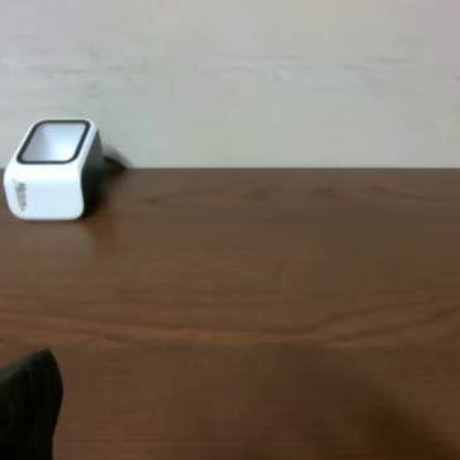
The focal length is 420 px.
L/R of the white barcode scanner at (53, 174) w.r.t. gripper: Left.
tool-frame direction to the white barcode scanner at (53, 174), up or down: Down.
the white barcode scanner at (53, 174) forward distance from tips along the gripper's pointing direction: 36.5 cm.
